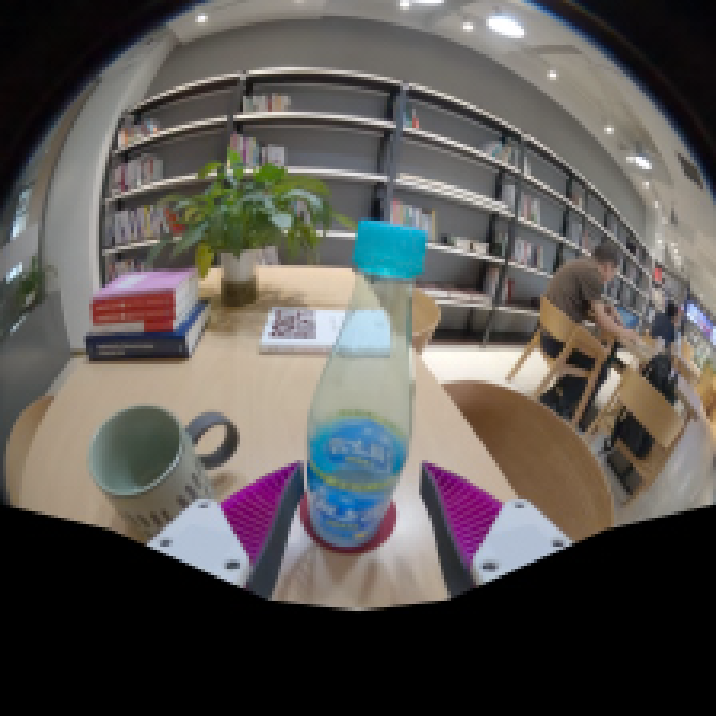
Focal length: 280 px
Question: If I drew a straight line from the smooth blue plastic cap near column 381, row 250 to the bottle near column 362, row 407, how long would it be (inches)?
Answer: 2.7

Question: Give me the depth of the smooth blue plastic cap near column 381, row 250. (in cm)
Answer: 10.2

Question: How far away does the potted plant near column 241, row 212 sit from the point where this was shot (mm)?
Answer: 432

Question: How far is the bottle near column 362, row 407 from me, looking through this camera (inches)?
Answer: 5.0

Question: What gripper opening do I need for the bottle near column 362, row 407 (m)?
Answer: 0.044

